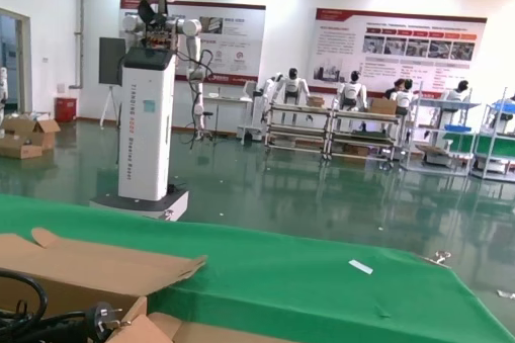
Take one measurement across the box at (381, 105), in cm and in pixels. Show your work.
Physical span ≈ 33.8 cm
Edges: (370, 104), (395, 108)
Apparent span = √((395 − 370)² + (108 − 104)²) = 25 px
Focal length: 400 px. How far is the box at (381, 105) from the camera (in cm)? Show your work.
Depth = focal length × physical span ÷ apparent span = 400 × 33.8 ÷ 25 = 540.8 cm
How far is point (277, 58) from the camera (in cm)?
628.4
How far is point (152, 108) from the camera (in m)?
2.49
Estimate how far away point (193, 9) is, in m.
6.23
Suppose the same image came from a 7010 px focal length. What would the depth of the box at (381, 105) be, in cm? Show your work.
Depth = focal length × physical span ÷ apparent span = 7010 × 33.8 ÷ 25 = 9477.5 cm
